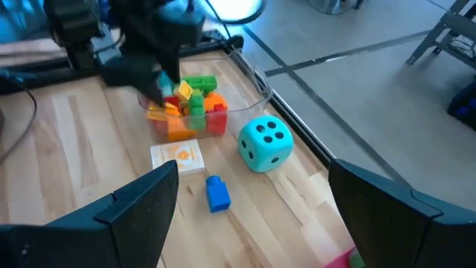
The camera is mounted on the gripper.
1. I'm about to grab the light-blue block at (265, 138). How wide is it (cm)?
10.5 cm.
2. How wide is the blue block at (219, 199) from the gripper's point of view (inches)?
1.4 in.
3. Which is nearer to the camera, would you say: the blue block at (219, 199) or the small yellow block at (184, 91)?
The blue block.
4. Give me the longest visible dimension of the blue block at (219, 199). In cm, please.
6.1 cm.
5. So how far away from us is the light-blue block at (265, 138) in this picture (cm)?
44.4 cm.
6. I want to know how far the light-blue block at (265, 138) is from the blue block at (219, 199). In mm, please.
136 mm.
